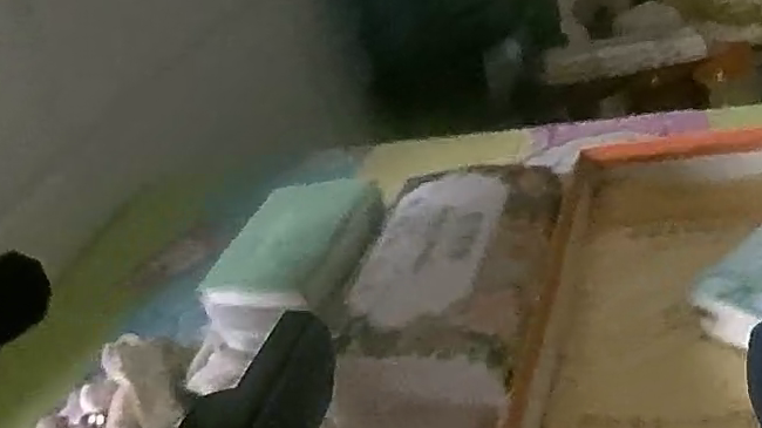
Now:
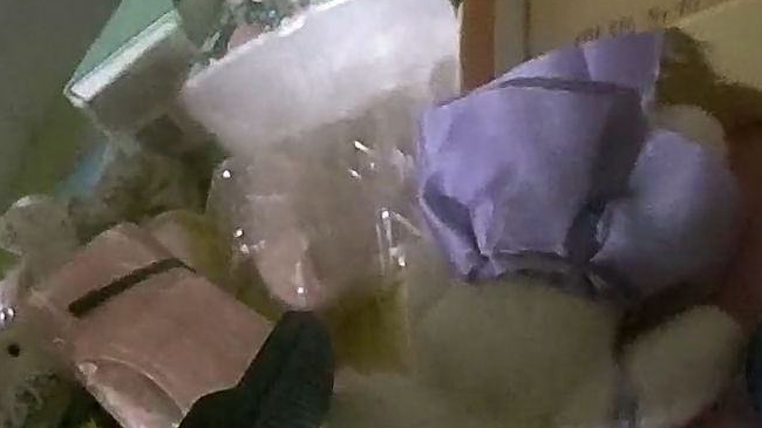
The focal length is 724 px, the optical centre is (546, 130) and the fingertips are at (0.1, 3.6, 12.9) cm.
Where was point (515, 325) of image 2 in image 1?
out of view
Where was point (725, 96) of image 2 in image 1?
out of view
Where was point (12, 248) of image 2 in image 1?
[117, 375]
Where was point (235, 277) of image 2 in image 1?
out of view
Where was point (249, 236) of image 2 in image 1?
out of view
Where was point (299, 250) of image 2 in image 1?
out of view
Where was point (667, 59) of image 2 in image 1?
out of view
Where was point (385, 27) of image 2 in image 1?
[457, 387]
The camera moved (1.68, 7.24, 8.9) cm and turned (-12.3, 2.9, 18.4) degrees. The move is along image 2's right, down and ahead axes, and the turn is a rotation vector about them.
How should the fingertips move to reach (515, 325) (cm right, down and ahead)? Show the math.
Match in image 1: out of view, so can't triangulate
Depth by eye ≈ 10.4 cm
Right of the camera = (x - centre x) · depth / focal length = (515 - 546) · 10.4 / 724 = -0.4 cm
Down from the camera = (y - centre y) · depth / focal length = (325 - 130) · 10.4 / 724 = 2.8 cm
Offset = (right, down, depth) - fingertips = (-0.4, 2.8, 10.4) - (0.1, 3.6, 12.9) = (-0.5, -0.8, -2.5) cm
Is that point where the fingertips would close? maybe
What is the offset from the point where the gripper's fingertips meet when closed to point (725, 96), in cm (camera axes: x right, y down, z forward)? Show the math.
Match in image 1: out of view, so can't triangulate
Depth by eye ≈ 14.9 cm
Right of the camera = (x - centre x) · depth / focal length = (725 - 546) · 14.9 / 724 = 3.7 cm
Down from the camera = (y - centre y) · depth / focal length = (96 - 130) · 14.9 / 724 = -0.7 cm
Offset = (right, down, depth) - fingertips = (3.7, -0.7, 14.9) - (0.1, 3.6, 12.9) = (3.6, -4.3, 2.0) cm
Is that point where the fingertips would close? no
